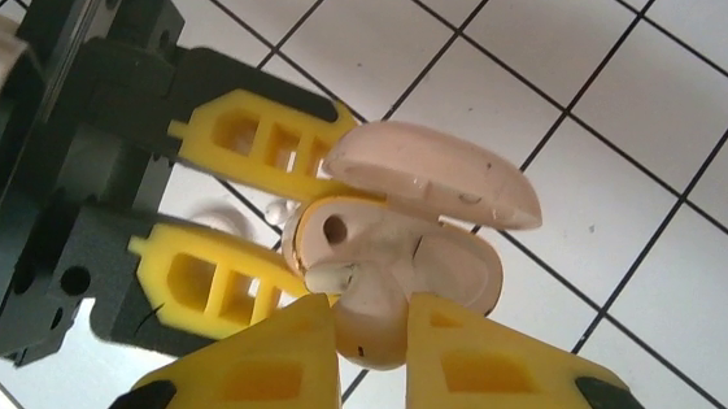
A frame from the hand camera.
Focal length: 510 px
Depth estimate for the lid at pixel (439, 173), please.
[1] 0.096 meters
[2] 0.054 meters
1
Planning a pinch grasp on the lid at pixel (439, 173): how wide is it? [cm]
1.6 centimeters
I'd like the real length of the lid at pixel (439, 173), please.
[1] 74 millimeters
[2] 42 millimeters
2
